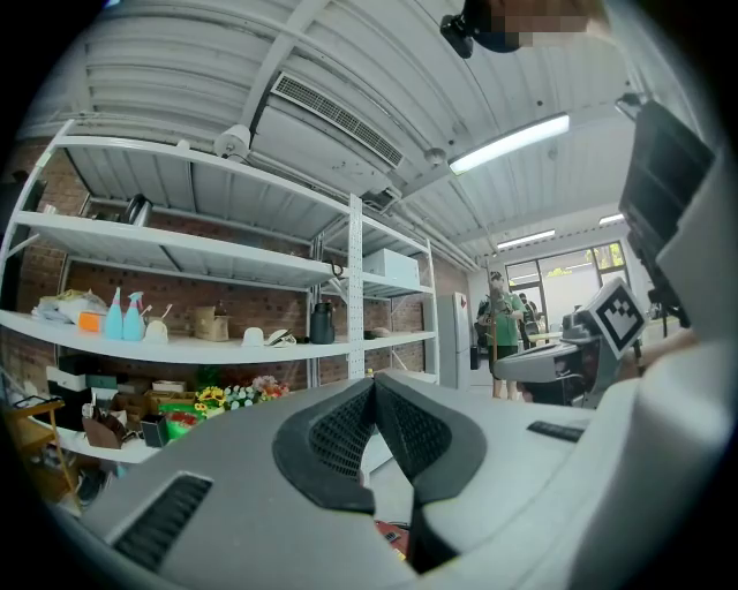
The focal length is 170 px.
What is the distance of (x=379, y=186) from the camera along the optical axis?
1.716 meters

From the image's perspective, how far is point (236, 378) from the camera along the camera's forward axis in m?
0.993

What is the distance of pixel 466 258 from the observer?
3.831 metres

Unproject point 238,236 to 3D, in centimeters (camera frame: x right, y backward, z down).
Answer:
(-103.2, -111.9, -44.1)

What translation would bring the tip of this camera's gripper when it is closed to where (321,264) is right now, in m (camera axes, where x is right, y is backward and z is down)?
(-0.272, -0.764, -0.206)

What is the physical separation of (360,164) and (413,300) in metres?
1.966

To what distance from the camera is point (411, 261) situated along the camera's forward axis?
1.570 m

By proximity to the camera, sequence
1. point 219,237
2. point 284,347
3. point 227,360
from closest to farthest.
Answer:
1. point 227,360
2. point 284,347
3. point 219,237

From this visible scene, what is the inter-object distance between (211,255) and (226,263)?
11.9 centimetres

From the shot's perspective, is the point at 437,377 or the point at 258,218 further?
the point at 437,377

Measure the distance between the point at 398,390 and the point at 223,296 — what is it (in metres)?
1.421

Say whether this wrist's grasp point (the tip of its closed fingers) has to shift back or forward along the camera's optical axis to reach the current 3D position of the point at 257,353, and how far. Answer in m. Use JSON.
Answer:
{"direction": "forward", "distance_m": 0.498}

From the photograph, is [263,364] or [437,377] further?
[437,377]

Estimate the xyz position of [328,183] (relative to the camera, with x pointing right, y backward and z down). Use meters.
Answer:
(-0.468, -1.643, -1.167)

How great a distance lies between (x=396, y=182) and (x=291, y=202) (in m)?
1.649

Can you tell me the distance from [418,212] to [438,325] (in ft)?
6.212

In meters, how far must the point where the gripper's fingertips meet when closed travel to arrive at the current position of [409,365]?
2.550

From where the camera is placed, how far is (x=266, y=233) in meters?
1.227

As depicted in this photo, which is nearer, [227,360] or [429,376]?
[227,360]

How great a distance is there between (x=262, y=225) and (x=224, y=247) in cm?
74.2

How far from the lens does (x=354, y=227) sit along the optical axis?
3.551 feet

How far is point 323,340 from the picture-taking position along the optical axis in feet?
2.876

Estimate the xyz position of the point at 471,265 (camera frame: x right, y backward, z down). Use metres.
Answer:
(2.745, -4.475, -0.792)

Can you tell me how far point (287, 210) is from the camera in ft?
3.391

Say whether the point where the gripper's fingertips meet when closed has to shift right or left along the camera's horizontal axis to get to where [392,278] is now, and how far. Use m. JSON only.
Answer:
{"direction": "right", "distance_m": 0.150}

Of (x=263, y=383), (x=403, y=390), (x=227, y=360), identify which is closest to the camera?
(x=403, y=390)

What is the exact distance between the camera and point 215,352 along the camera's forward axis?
1.642 ft
